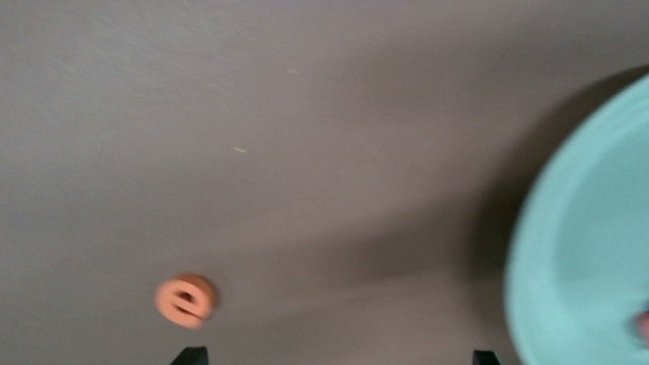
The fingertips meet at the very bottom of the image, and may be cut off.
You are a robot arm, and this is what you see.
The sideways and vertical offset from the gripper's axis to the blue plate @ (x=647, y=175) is 137 millimeters to the right and 65 millimeters up.
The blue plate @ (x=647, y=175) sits 159 millimeters from the gripper's fingertips.
